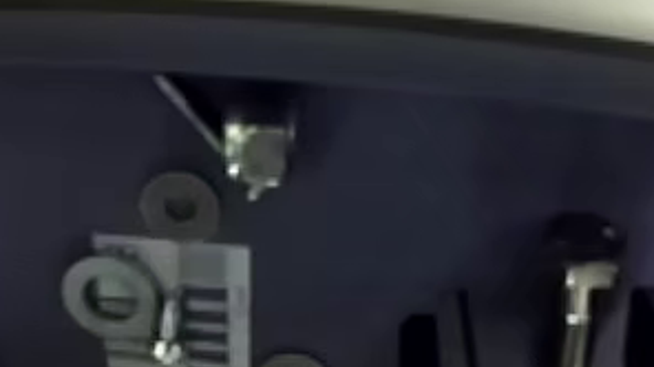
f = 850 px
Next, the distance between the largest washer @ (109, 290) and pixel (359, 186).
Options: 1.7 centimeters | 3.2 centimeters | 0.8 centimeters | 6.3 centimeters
6.3 centimeters
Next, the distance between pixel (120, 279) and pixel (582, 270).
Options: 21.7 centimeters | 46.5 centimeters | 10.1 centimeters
10.1 centimeters
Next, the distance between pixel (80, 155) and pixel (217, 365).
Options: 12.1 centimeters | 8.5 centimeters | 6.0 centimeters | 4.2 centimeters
6.0 centimeters
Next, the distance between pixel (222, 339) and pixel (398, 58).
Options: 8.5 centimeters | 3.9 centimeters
8.5 centimeters
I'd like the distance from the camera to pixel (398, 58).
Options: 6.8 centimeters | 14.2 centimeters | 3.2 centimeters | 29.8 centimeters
14.2 centimeters
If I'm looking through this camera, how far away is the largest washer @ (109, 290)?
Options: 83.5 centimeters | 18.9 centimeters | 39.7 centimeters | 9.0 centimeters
18.9 centimeters
